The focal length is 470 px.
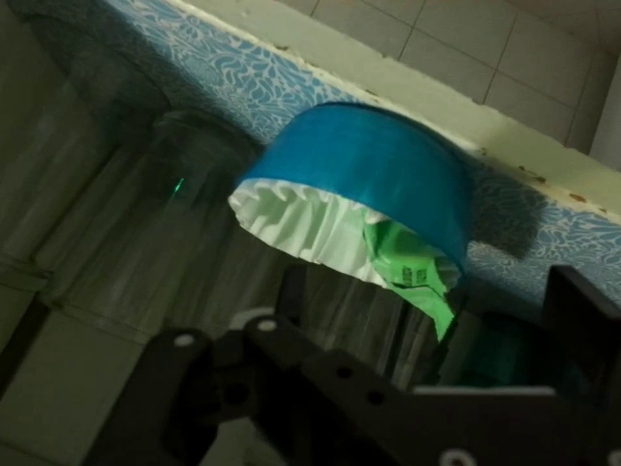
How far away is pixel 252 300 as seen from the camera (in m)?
0.335

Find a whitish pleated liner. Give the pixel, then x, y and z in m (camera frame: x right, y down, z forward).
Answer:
(307, 227), at (-0.001, -0.003, 0.274)

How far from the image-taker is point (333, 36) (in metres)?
0.200

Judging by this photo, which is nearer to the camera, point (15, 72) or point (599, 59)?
point (15, 72)

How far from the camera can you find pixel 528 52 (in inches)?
22.21

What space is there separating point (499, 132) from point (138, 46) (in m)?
0.183

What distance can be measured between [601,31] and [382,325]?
1.534 ft

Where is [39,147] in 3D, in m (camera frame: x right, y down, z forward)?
(-0.153, -0.048, 0.279)

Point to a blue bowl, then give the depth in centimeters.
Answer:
[365,158], 18.5 centimeters

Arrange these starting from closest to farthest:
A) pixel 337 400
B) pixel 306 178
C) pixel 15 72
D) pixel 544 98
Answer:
pixel 337 400
pixel 306 178
pixel 15 72
pixel 544 98

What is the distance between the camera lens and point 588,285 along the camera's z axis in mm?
139

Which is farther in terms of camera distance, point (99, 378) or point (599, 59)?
point (599, 59)

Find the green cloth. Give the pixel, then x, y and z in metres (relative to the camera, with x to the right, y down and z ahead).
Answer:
(404, 259), at (0.038, 0.010, 0.187)

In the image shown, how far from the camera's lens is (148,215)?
0.989ft

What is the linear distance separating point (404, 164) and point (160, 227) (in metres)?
0.176

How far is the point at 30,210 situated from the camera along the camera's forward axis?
0.888 ft

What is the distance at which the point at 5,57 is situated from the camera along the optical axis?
277mm

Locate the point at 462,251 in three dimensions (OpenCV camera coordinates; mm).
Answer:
(63, 8, 195)

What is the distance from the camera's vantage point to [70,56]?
298 mm

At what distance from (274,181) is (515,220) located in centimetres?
13.3
